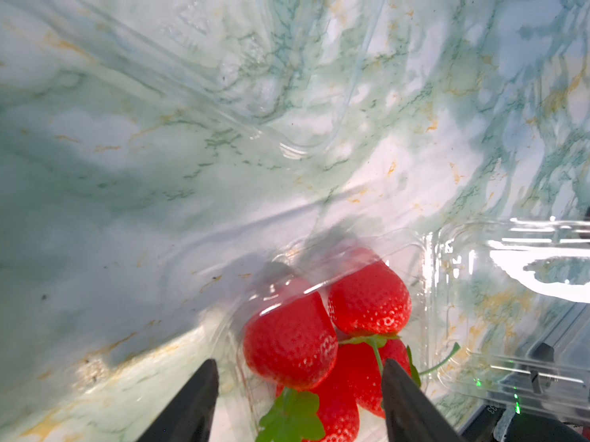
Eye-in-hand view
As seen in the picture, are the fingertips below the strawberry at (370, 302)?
Yes.
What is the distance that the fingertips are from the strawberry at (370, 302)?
About 2.0 in.
